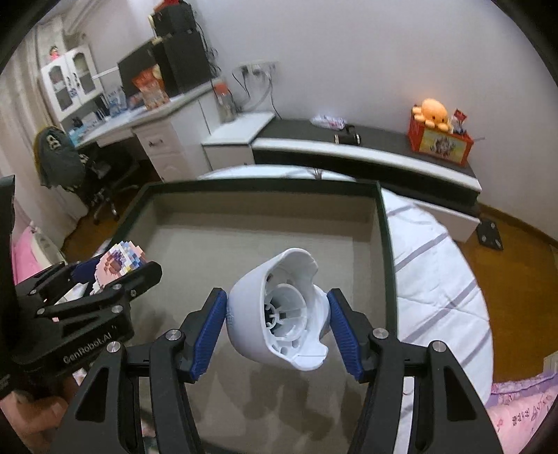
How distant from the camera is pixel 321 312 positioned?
106mm

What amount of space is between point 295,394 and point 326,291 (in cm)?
9.2

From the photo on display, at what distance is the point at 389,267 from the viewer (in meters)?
0.134

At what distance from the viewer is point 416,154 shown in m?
0.814

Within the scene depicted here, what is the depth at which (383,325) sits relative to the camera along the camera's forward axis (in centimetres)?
12.5

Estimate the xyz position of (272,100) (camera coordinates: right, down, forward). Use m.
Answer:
(-0.016, -0.828, 1.095)

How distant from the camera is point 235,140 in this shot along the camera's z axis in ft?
3.277

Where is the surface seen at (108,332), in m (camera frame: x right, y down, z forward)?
(-0.086, 0.048, 0.078)

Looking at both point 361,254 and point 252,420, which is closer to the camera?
point 252,420

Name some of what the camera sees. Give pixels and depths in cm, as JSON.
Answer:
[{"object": "box floor", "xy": [244, 237], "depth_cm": 23.1}, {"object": "white plastic shell", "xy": [279, 330], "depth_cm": 10.7}]

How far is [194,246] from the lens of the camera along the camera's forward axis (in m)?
0.234

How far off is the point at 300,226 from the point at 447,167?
99.6cm

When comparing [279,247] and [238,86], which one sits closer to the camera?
[279,247]

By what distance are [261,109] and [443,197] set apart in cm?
113.9

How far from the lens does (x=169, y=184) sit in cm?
24.0

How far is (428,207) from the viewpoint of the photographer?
0.807 metres

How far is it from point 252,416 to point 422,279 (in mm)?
192

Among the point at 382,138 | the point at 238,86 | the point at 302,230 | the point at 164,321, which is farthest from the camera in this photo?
the point at 238,86
